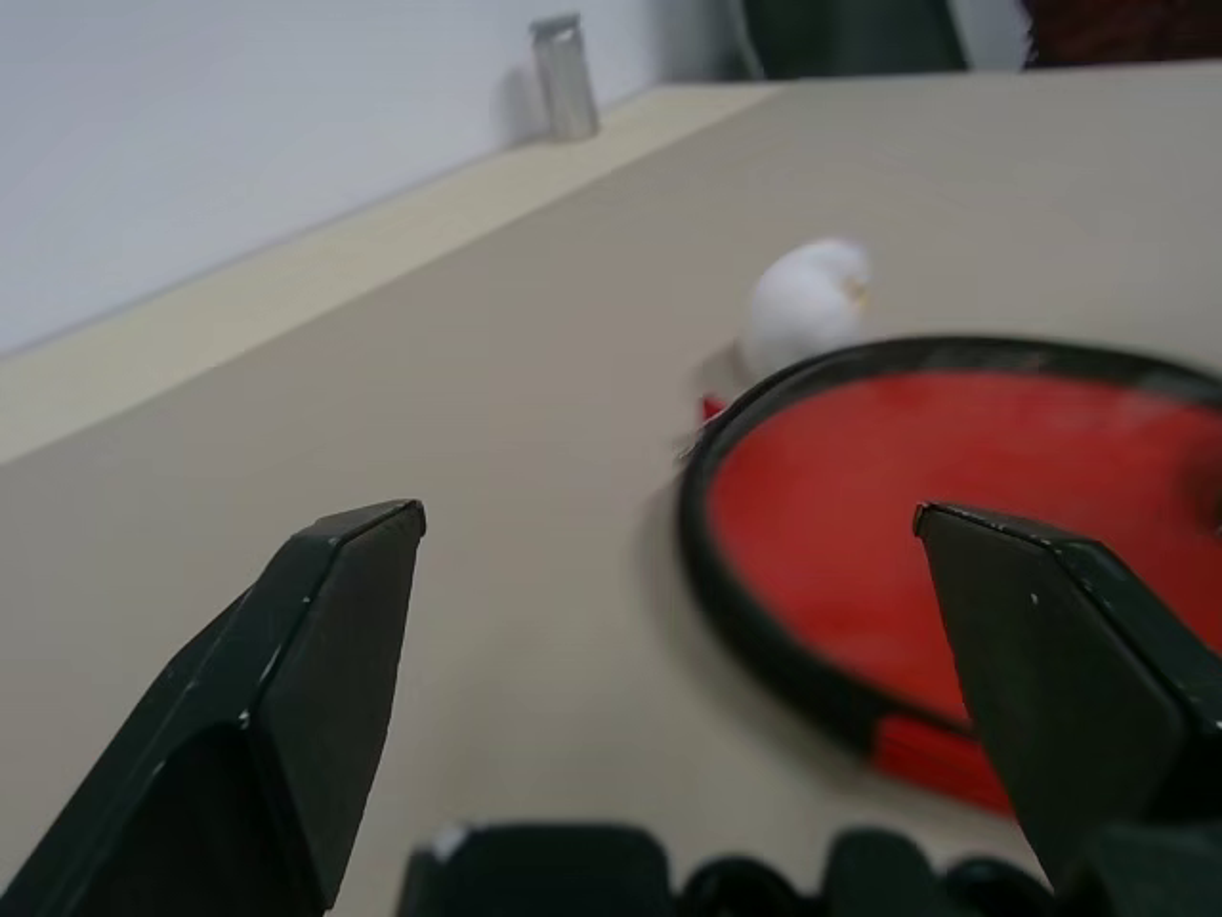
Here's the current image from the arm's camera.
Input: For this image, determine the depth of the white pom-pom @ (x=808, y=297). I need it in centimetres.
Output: 29.3 centimetres
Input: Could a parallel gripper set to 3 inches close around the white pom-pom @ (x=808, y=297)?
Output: yes
